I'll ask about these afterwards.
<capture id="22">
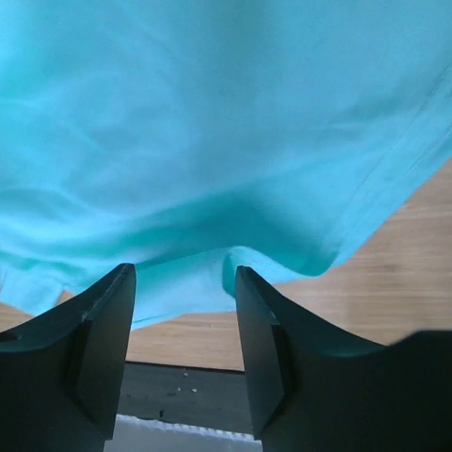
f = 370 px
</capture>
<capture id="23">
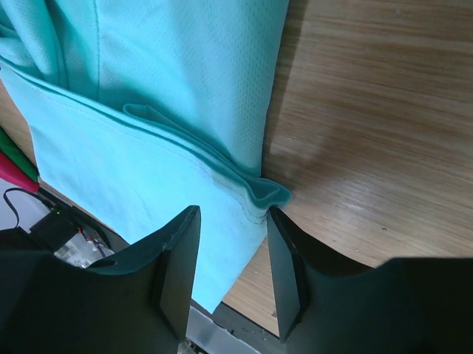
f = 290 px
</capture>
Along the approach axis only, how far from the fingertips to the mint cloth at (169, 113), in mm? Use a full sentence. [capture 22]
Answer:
Only counting the approach direction, the mint cloth at (169, 113) is forward of the fingertip plane by 103 mm.
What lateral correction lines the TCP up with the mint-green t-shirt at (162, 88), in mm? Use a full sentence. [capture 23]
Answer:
Measured left/right from the fingertips, the mint-green t-shirt at (162, 88) sits 34 mm left.
